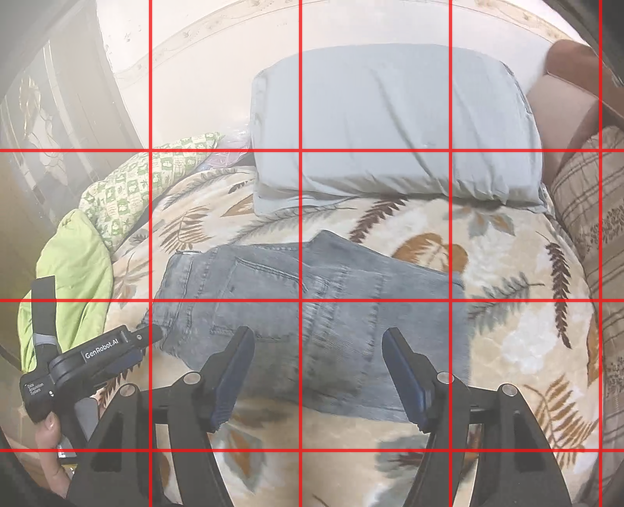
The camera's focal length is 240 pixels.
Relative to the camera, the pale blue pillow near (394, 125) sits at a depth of 34.9 cm.
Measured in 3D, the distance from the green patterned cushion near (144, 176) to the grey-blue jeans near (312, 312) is 56.1 cm.
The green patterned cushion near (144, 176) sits 47.5 cm from the camera.
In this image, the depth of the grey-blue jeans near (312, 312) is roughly 27.8 cm.
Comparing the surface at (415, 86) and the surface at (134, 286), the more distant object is the surface at (134, 286).
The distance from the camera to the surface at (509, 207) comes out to 36.7 cm.
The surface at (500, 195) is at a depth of 32.9 cm.
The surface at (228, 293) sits 29.1 cm from the camera.
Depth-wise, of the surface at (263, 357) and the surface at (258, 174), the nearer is the surface at (263, 357).
